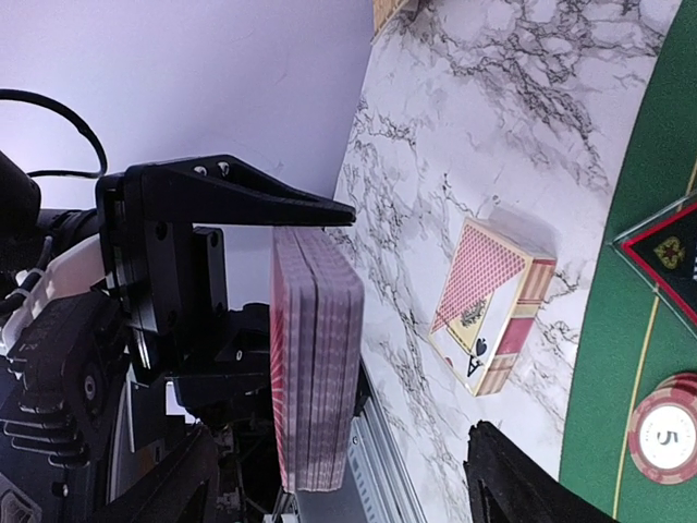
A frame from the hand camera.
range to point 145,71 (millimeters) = 414
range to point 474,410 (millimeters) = 227
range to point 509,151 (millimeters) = 212
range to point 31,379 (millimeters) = 64
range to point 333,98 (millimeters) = 500
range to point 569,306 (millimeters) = 165
